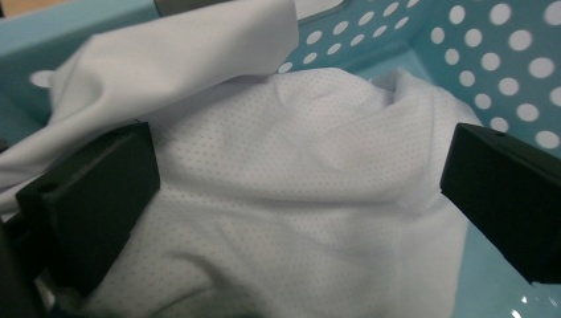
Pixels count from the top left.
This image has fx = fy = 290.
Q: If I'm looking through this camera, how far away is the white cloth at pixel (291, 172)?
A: 104 mm
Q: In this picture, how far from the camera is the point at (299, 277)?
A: 96 mm
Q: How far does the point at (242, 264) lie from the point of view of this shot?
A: 90 mm
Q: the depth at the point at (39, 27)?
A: 85 mm
